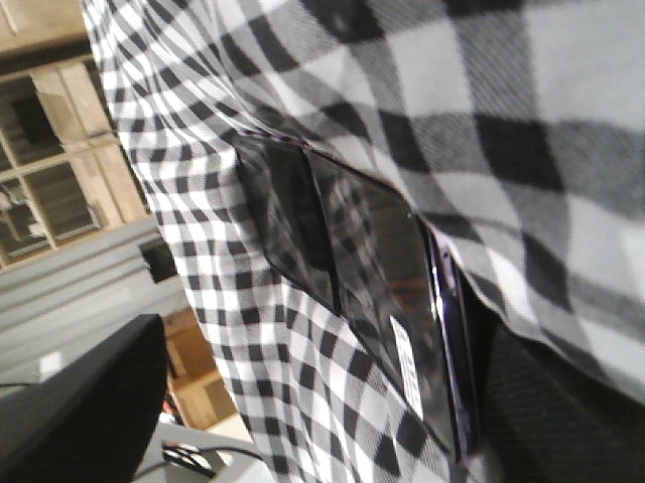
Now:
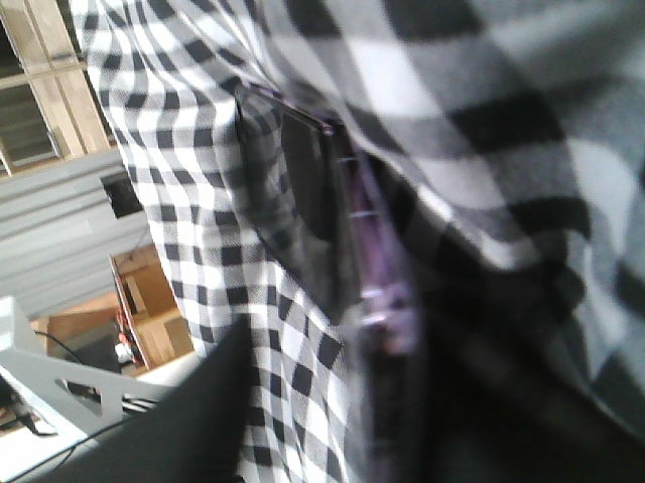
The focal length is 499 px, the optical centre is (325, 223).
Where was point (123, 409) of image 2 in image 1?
[162, 449]
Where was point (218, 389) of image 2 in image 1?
on the gripper
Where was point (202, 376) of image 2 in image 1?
on the gripper
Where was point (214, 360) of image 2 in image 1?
on the gripper
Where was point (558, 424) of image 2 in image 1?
on the gripper
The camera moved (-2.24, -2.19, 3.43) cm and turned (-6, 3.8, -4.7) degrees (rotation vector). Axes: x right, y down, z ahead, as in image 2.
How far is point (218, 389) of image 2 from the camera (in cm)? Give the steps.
In image 1: it moves with the camera, so can't triangulate
Depth by eye ≈ 8.3 cm
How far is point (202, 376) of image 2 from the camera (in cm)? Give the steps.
In image 1: it moves with the camera, so can't triangulate
Depth by eye ≈ 8.6 cm
